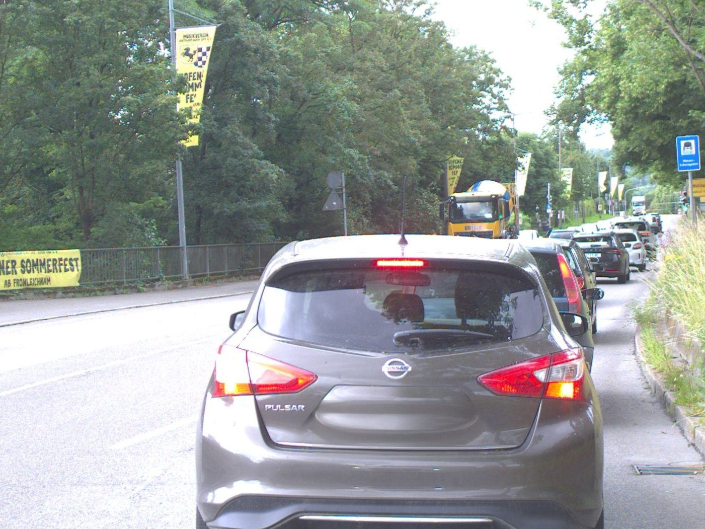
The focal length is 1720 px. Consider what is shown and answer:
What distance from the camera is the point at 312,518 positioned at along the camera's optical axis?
696 centimetres

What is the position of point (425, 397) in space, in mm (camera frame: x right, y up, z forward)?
(296, -535, 6999)

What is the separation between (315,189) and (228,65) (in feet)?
45.0

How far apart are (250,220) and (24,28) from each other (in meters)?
18.0

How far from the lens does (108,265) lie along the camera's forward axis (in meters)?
45.3

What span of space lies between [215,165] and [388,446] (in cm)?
5008

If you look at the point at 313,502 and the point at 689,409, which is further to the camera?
the point at 689,409

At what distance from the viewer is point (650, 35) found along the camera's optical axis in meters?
54.6

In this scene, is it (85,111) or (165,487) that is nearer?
(165,487)

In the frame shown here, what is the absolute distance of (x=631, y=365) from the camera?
20.1 metres

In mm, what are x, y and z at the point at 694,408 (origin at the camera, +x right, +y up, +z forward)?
(2716, -1138, 13709)

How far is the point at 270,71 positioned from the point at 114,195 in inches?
438

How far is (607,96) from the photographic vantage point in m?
58.5

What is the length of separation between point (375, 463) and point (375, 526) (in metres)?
0.26

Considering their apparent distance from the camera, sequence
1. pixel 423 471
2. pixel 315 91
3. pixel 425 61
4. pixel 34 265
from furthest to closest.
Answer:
1. pixel 425 61
2. pixel 315 91
3. pixel 34 265
4. pixel 423 471

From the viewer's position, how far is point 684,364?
666 inches

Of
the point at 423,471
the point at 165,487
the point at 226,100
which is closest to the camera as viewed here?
the point at 423,471

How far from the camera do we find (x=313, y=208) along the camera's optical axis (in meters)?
69.6

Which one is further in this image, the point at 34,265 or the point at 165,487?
the point at 34,265

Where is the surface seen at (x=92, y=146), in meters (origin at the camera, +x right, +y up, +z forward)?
(-7.29, 3.29, 48.27)

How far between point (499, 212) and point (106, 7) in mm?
31874

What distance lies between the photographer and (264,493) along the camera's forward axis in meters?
7.05

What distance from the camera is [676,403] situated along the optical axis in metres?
15.5
